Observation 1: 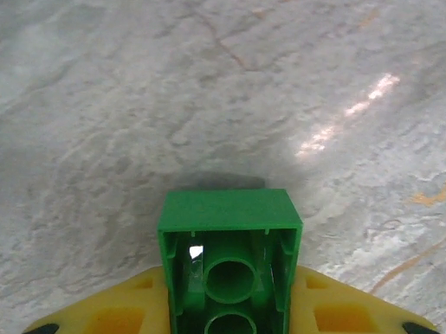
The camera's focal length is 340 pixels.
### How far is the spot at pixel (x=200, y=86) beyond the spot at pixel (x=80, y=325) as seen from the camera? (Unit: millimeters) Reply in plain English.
The spot at pixel (x=200, y=86) sits 22 mm further back.

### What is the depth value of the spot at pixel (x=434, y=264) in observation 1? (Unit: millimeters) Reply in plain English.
110 mm.

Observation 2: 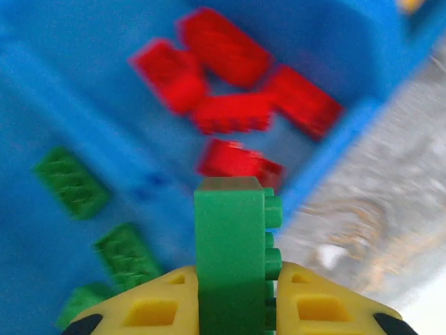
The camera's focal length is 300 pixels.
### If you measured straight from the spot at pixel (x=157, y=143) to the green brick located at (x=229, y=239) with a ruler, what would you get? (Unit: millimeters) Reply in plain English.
That's roughly 208 mm.

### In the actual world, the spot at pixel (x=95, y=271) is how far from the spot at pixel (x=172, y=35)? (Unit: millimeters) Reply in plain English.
That's roughly 231 mm.

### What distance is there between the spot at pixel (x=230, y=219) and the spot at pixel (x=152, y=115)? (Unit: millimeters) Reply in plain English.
About 223 mm apart.

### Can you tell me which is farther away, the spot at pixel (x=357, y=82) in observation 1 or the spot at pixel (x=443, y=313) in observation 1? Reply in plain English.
Farther: the spot at pixel (x=443, y=313) in observation 1

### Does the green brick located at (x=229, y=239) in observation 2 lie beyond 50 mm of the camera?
yep

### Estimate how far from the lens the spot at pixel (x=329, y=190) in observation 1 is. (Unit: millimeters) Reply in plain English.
That's 98 mm.

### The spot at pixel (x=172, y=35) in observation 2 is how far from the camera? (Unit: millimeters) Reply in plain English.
That's 293 mm.

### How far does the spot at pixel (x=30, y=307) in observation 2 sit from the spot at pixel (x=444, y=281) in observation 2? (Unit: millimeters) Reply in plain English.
roughly 318 mm

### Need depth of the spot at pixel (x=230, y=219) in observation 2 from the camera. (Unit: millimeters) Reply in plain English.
Approximately 76 mm.

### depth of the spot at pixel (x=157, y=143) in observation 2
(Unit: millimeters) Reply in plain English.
Its depth is about 271 mm.

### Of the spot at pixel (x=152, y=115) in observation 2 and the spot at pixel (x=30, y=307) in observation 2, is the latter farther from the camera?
nope

